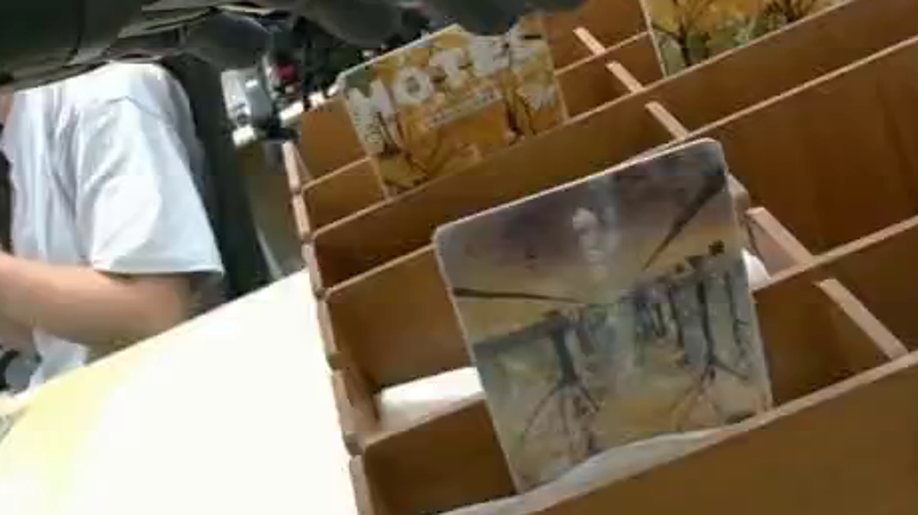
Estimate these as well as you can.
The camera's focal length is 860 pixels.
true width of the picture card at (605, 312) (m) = 0.050
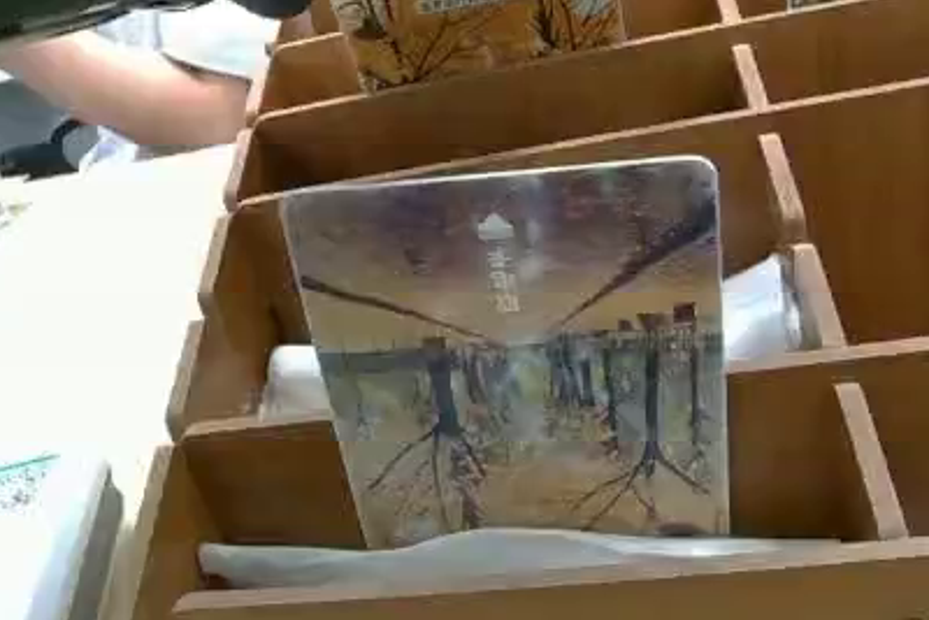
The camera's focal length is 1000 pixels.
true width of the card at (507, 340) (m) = 0.050
